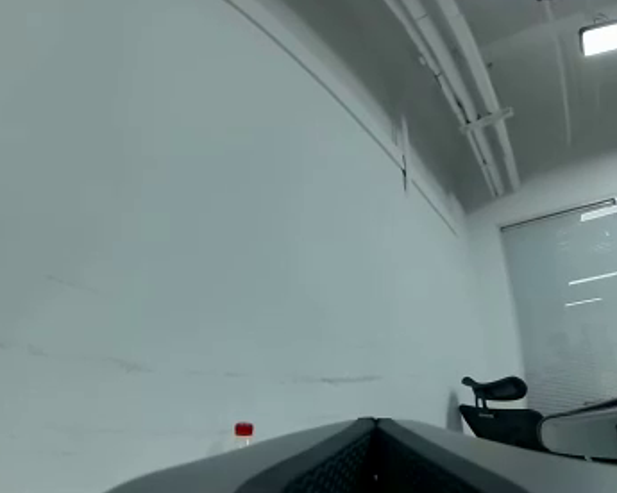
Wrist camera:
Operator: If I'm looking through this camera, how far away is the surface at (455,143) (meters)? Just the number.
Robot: 2.607
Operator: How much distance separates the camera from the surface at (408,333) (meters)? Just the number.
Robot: 0.977
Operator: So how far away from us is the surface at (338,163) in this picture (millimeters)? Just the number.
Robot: 963
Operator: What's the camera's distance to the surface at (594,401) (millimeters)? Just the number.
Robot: 1011
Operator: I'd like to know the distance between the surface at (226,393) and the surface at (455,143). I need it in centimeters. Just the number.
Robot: 307.9
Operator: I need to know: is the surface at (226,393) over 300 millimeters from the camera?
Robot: Yes.
